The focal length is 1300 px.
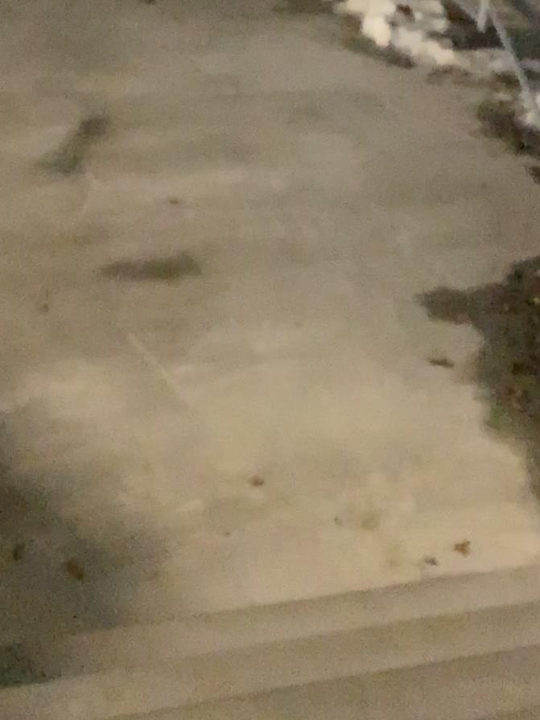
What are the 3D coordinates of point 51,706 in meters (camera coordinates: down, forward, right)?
(0.64, 2.47, -0.40)

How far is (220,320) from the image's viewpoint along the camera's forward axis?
14.7ft

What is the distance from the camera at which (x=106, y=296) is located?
4548mm

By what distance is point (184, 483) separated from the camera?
3.70m

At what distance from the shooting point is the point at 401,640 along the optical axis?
2.73 meters

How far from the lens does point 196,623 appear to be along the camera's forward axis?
3034 mm

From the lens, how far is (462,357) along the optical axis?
4381 mm

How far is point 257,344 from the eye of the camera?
437cm

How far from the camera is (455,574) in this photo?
10.9ft

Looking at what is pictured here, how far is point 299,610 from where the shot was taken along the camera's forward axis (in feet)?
10.0
